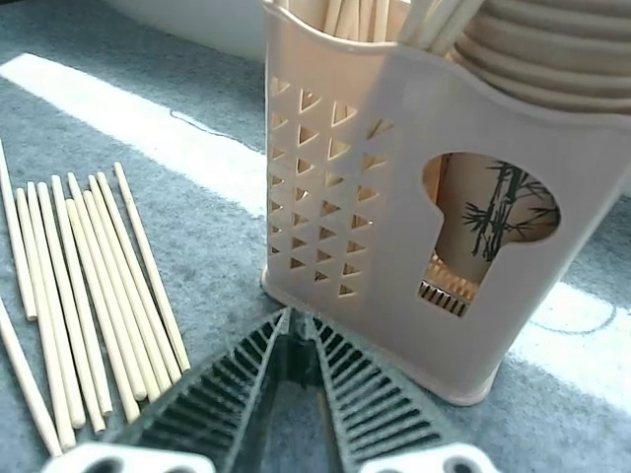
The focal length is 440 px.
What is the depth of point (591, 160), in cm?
12.9
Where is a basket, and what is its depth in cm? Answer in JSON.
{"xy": [356, 221], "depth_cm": 19.7}
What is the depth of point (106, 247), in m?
0.271
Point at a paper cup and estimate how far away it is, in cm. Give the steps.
Pixel: (494, 204)
Edges: (444, 213), (553, 230)
Span in the image = √((553 - 444)² + (230 - 213)²) = 110 px
Actual span ≈ 4.0 cm
Depth = focal length × actual span / span in the image = 440 × 4.0 / 110 = 16.0 cm
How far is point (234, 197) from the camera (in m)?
0.329
